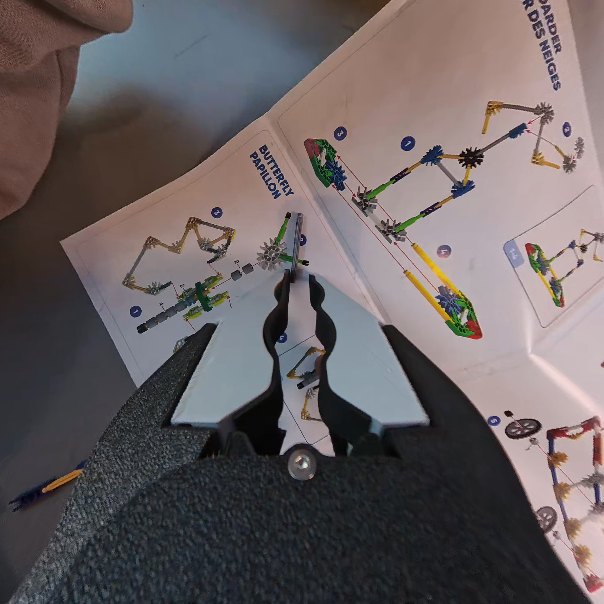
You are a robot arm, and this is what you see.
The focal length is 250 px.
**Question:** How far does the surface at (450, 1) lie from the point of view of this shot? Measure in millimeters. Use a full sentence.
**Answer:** The distance between the lens and the surface at (450, 1) is 137 millimeters.

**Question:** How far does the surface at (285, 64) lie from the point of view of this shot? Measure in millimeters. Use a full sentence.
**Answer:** The distance between the lens and the surface at (285, 64) is 163 millimeters.

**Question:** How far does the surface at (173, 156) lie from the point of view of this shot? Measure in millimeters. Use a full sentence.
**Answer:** The distance between the lens and the surface at (173, 156) is 158 millimeters.

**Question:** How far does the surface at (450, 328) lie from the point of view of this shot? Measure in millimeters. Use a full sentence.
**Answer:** The distance between the lens and the surface at (450, 328) is 154 millimeters.

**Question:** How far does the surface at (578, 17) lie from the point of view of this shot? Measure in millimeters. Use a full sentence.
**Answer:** The distance between the lens and the surface at (578, 17) is 156 millimeters.

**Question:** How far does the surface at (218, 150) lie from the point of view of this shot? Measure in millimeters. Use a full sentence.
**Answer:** The distance between the lens and the surface at (218, 150) is 159 millimeters.

